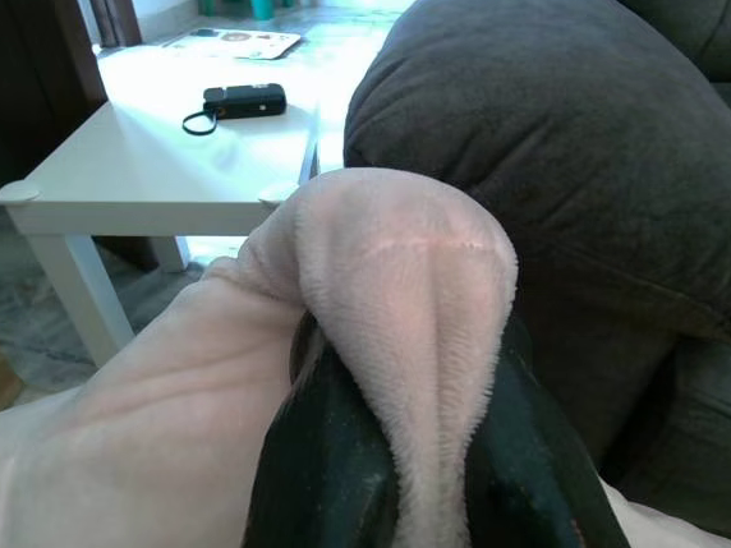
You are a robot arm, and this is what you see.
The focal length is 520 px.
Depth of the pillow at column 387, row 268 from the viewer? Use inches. About 2.4 inches
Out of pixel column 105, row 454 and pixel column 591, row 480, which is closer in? Pixel column 591, row 480
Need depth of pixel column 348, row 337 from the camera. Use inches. About 2.4 inches
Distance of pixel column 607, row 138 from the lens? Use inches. About 9.6 inches
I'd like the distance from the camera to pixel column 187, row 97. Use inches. About 32.9 inches
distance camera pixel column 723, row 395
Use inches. About 13.1 inches
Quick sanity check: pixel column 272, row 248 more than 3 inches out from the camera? Yes
